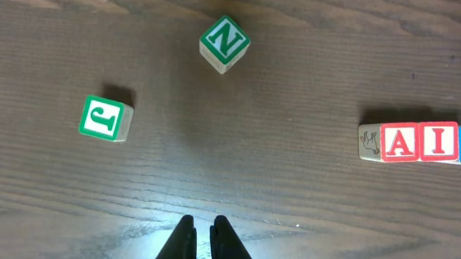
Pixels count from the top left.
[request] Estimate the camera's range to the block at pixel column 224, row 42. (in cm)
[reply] From where the picture was taken, the block at pixel column 224, row 42 is about 20.2 cm away.
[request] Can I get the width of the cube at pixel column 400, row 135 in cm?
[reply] Measured across, the cube at pixel column 400, row 135 comes to 2.9 cm.
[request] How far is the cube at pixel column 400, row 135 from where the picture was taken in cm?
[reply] In this image, the depth of the cube at pixel column 400, row 135 is roughly 20.2 cm.
